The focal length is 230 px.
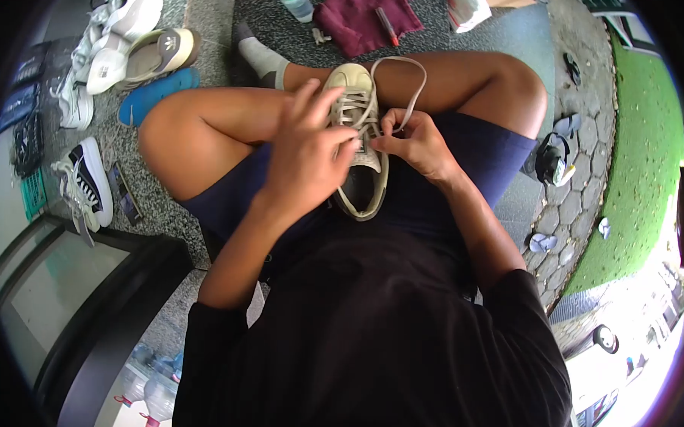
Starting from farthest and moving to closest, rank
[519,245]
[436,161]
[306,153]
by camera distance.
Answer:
1. [519,245]
2. [436,161]
3. [306,153]

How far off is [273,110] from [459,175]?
0.892 feet

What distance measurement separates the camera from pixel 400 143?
0.920ft

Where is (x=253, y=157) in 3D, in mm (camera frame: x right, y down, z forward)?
(-131, -84, 322)

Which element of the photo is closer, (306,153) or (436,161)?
(306,153)

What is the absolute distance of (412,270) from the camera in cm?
29.2

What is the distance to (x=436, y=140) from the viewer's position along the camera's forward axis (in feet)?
0.912

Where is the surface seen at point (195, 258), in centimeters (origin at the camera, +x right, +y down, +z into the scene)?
(-33.8, 10.1, 45.0)

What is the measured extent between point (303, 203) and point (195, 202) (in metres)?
0.202

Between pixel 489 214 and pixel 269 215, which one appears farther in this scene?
pixel 489 214

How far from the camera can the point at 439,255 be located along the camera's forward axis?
1.143 feet

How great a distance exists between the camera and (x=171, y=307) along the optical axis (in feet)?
1.878

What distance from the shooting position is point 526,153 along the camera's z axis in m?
0.269

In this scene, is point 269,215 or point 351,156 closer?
point 269,215

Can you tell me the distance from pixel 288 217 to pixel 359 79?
0.761 feet

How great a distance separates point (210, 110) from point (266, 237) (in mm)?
197

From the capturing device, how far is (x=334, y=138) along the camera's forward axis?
25.0 centimetres

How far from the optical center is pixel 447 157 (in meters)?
0.278

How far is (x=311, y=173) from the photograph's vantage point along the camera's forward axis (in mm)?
241

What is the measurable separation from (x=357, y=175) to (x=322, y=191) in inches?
5.27

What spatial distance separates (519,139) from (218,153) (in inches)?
17.20

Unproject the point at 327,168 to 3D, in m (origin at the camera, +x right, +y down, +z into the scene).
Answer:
(-0.016, -0.050, 0.253)

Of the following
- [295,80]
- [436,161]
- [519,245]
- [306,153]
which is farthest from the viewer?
[519,245]
